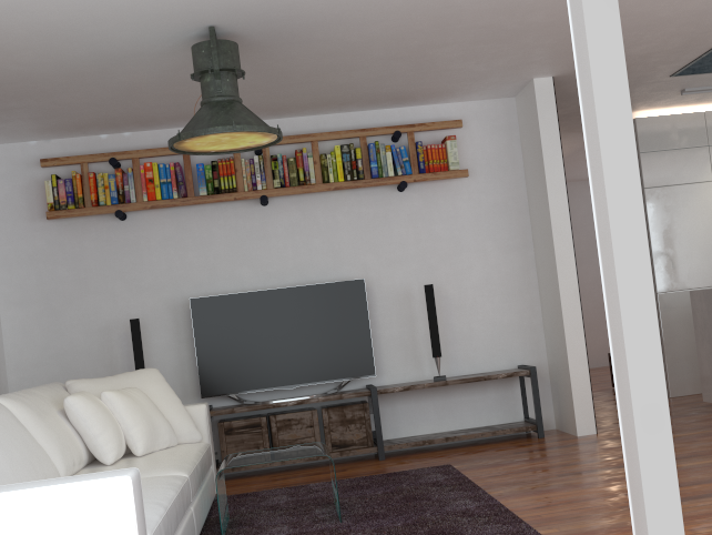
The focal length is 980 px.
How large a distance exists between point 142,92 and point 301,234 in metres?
1.64

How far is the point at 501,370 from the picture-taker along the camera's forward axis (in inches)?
285

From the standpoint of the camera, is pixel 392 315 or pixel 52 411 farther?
pixel 392 315

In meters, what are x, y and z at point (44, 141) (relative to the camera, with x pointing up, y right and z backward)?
(0.88, -2.19, -7.10)

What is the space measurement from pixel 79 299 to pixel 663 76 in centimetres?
454

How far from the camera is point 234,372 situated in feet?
22.6

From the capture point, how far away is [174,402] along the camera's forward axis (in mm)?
5598

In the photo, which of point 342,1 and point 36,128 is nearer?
point 342,1

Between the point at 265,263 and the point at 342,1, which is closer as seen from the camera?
the point at 342,1

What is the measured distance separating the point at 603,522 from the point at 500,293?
3330mm

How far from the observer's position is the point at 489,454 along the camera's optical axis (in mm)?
6390

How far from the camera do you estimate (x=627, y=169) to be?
89.1 inches

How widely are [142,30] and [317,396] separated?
9.54ft

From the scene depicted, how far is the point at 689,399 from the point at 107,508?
630 centimetres

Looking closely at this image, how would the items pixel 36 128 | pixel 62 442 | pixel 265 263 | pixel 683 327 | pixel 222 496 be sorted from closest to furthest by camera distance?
pixel 62 442, pixel 222 496, pixel 36 128, pixel 265 263, pixel 683 327

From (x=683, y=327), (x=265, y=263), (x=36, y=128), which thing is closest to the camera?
(x=36, y=128)

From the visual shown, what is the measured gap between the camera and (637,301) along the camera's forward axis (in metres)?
2.25

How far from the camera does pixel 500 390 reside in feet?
23.7

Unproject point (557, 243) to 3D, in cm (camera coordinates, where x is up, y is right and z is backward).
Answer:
(17, 140, -678)

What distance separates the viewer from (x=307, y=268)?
7.18 m

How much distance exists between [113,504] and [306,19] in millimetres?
2938

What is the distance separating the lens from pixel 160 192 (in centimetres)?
695

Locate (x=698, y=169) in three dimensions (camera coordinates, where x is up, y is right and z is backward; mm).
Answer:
(858, 2986, -8471)
